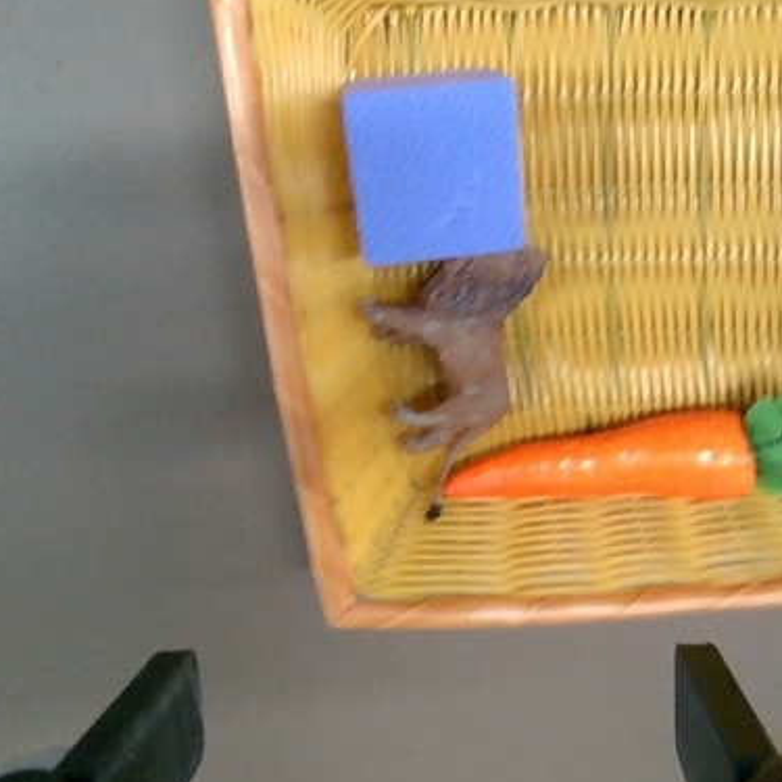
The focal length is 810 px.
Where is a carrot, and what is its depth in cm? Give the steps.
Position in the image: (691, 453)
Endpoints: (495, 454), (753, 454)
Size in the image = 753 − 495 = 258 px
True size ≈ 11.7 cm
Depth = focal length × true size / size in the image = 810 × 11.7 / 258 = 36.7 cm
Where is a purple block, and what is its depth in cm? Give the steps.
Position in the image: (432, 140)
Endpoints: (427, 76), (443, 256)
Size in the image = √((443 − 427)² + (256 − 76)²) = 181 px
True size ≈ 6.3 cm
Depth = focal length × true size / size in the image = 810 × 6.3 / 181 = 28.2 cm
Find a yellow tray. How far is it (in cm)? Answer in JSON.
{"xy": [724, 36], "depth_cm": 33.6}
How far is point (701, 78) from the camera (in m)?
0.341
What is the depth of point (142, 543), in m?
0.400
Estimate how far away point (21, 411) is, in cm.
37.5
